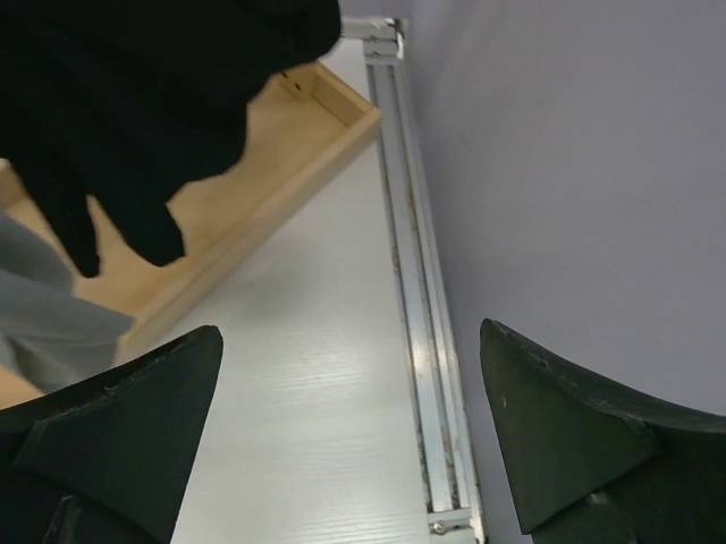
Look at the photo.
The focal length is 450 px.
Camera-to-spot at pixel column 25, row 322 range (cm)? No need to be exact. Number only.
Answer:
15
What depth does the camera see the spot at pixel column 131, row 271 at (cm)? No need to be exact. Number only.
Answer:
47
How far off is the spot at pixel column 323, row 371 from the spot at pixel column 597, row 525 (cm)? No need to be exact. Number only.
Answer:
40
